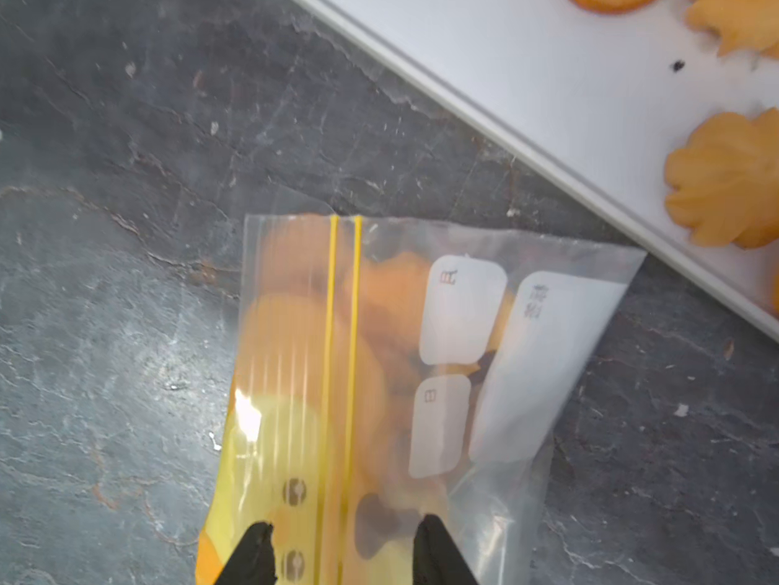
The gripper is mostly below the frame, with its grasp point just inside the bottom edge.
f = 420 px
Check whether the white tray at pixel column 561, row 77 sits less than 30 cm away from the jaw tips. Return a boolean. true
